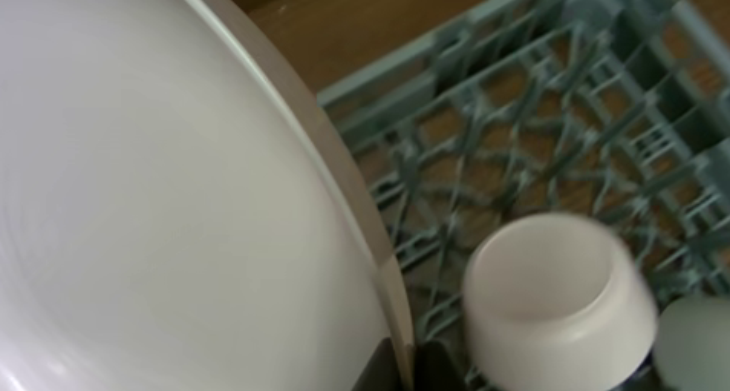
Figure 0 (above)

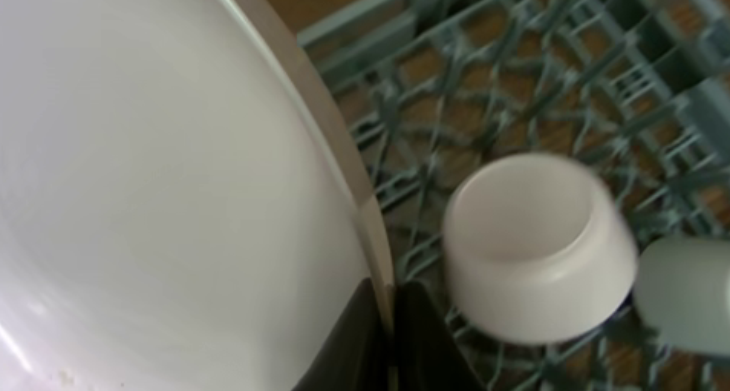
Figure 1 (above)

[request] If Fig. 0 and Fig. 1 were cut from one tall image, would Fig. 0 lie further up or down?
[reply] up
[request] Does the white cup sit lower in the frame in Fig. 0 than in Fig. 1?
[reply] yes
